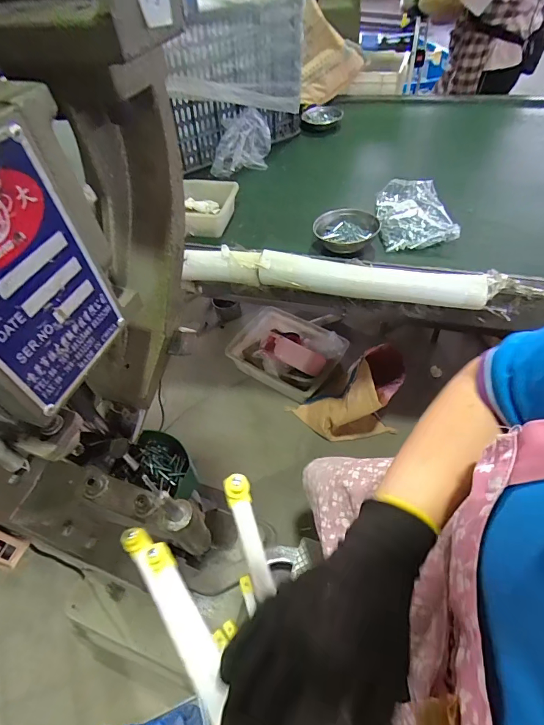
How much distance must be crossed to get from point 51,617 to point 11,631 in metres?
0.123

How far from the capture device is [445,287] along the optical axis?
0.809 meters

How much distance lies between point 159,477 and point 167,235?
18.35 inches

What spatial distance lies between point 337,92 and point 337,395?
1244 millimetres

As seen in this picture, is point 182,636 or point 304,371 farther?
point 304,371

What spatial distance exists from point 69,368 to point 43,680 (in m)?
1.412

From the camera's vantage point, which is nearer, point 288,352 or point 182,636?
point 182,636

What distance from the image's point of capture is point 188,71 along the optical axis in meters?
0.961

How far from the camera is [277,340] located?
1.661 m

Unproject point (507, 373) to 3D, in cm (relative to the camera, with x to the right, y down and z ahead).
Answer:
(18.5, 0.9, 30.1)

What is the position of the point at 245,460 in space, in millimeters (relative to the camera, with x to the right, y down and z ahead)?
(-111, 408, 1598)

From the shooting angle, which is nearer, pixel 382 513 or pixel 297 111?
pixel 382 513

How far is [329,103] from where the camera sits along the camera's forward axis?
5.001 feet

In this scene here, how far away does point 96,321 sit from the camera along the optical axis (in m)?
0.210

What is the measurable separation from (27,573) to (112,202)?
1.521 m

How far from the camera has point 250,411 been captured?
1.687 m

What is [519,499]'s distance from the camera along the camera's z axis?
196 millimetres

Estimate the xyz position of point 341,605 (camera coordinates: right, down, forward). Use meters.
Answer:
(0.042, 0.149, 0.234)

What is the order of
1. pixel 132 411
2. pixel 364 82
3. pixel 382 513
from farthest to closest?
pixel 364 82
pixel 132 411
pixel 382 513

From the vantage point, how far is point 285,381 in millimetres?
1678

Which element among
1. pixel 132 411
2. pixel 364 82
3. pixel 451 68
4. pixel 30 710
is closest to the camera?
pixel 132 411

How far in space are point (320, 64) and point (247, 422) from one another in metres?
1.405

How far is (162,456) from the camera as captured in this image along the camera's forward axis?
650mm
